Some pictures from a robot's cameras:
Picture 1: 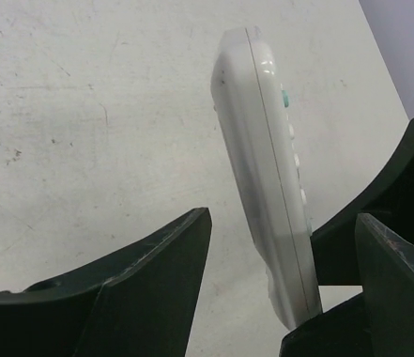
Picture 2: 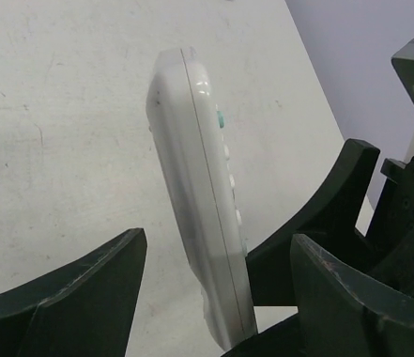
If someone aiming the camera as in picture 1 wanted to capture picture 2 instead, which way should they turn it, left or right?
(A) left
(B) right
B
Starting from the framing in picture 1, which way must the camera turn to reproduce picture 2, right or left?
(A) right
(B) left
A
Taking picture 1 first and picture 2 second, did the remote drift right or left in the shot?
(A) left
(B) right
A
